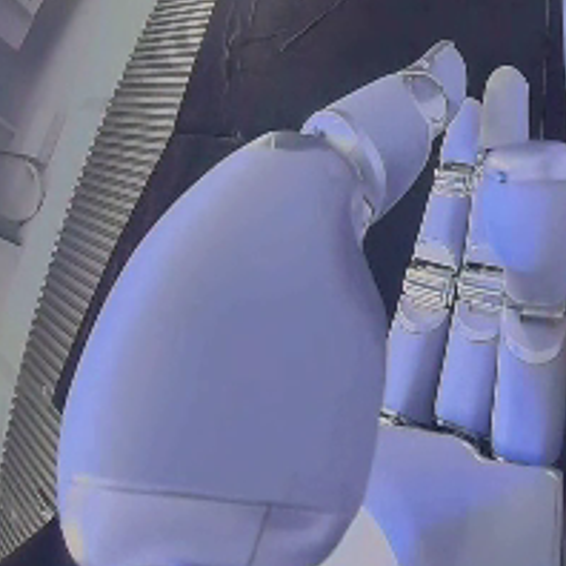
If you measured from the camera, would point <98, 64> or point <230, 107> be closer?
=> point <230, 107>
I'd like to know which is nearer the camera: point <301, 27> or point <444, 12>.
=> point <444, 12>
Depth estimate for point <204, 75>, please. Give it in centimeters.
=> 111.8
Answer this for the image: point <498, 38> closer to the camera than point <230, 50>? (yes/no)
=> yes
